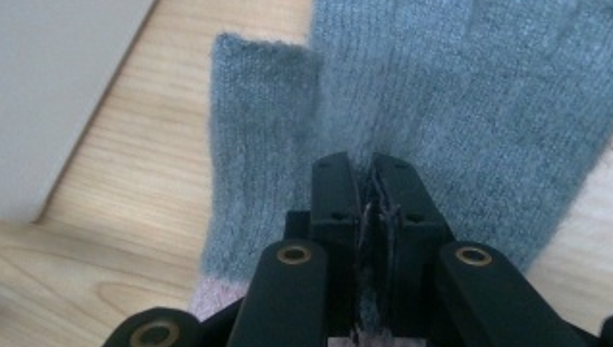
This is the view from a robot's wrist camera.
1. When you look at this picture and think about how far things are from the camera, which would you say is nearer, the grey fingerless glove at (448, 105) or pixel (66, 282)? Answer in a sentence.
Weighing the grey fingerless glove at (448, 105) against pixel (66, 282) for camera distance, the nearer is the grey fingerless glove at (448, 105).
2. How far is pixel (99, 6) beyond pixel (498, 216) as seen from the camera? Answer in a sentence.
The difference in camera distance, pixel (99, 6) minus pixel (498, 216), is 1.7 inches.
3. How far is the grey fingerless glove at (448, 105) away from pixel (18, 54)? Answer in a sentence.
Pixel (18, 54) lies at a distance from the grey fingerless glove at (448, 105) of about 5.9 inches.
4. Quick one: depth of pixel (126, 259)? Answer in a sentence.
From the look of it, pixel (126, 259) is 6.5 inches from the camera.
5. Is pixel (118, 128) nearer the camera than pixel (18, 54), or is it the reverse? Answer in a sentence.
Between pixel (118, 128) and pixel (18, 54), the lens is nearest to pixel (18, 54).
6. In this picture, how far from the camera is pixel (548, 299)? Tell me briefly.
In camera coordinates, pixel (548, 299) has a depth of 5.4 inches.
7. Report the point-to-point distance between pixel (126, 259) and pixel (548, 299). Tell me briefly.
Between pixel (126, 259) and pixel (548, 299), the distance is 6.1 inches.
